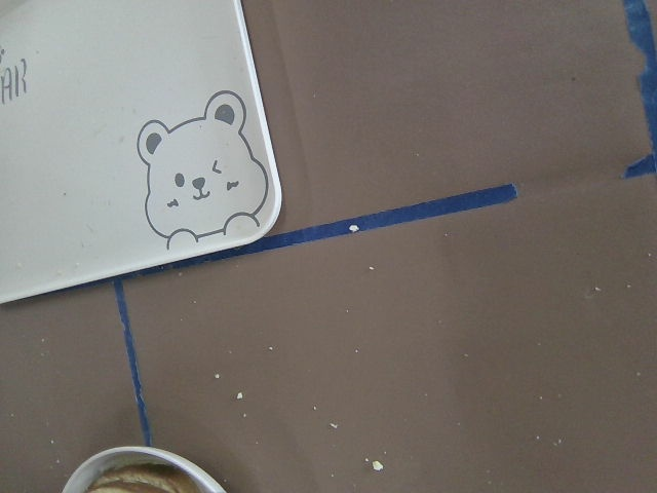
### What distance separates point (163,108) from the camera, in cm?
About 36.7 cm

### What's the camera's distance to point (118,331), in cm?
About 41.1 cm

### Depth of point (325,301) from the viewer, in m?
About 0.325 m

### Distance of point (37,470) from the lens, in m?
About 0.476 m

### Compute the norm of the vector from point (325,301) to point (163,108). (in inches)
About 7.7 in

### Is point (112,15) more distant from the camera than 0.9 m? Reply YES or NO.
NO

